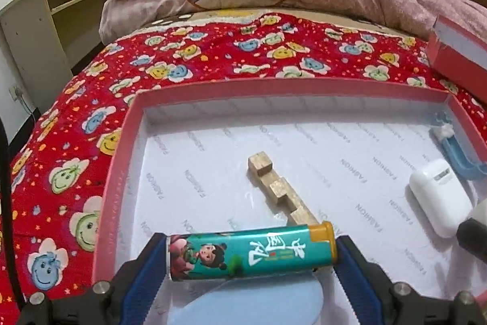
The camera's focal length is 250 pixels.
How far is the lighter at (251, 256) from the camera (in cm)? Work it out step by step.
Real span ≈ 2.1 cm
Edge pixels: (249, 230), (253, 276)
Span in pixels = √((253 − 249)² + (276 − 230)²) = 46 px
Depth = focal length × real span ÷ span in pixels = 250 × 2.1 ÷ 46 = 11.4 cm
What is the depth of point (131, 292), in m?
0.072
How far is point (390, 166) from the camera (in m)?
0.163
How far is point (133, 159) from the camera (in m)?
0.150
